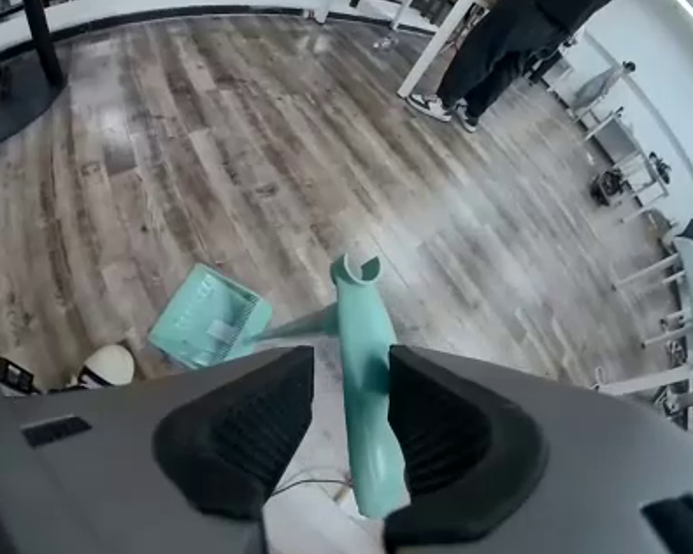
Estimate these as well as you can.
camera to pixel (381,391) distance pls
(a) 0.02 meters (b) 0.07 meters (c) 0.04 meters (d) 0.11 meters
(d)
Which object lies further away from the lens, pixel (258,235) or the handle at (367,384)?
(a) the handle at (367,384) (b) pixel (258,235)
(b)
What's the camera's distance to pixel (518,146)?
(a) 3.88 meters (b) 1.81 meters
(b)
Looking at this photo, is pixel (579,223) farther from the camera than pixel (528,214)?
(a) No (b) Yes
(b)
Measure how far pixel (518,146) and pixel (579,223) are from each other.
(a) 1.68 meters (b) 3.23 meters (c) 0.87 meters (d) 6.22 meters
(c)
